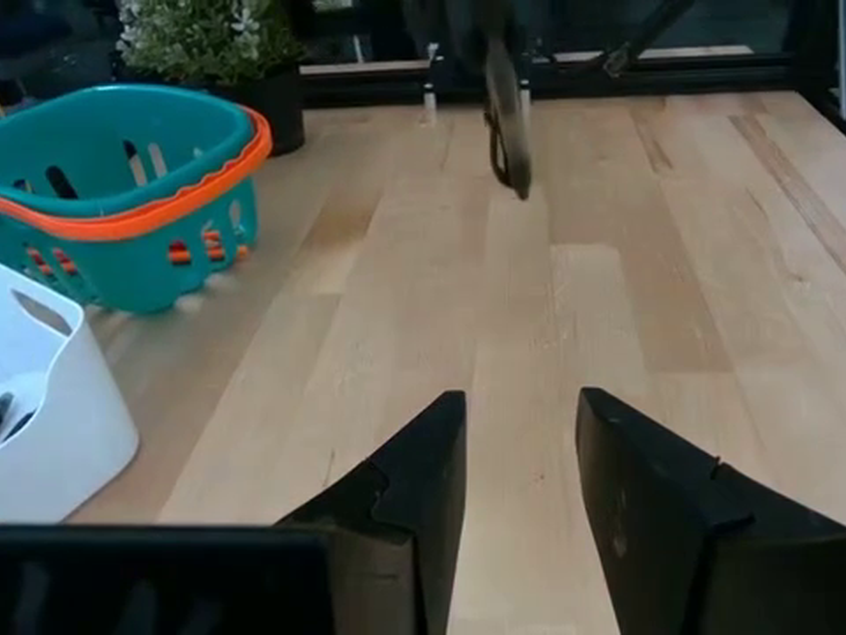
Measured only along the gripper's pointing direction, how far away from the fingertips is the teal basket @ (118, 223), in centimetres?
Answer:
~21 cm
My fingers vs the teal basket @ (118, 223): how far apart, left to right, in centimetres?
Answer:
Left by 20 cm
